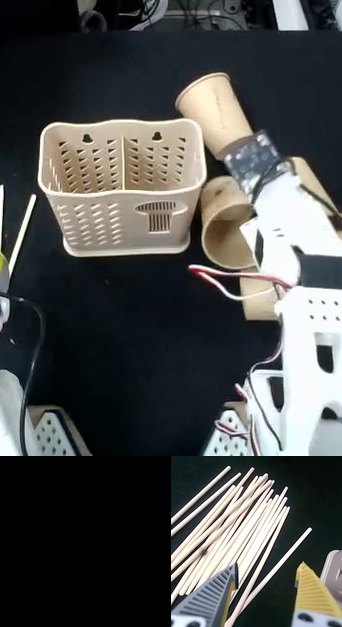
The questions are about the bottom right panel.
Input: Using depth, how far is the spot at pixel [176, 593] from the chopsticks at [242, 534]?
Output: 9.8 centimetres
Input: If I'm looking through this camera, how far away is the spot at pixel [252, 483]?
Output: 23.6 centimetres
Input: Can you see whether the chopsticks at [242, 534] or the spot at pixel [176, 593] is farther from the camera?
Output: the chopsticks at [242, 534]
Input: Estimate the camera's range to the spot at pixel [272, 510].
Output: 22.9 centimetres
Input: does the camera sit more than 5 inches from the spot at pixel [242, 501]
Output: yes
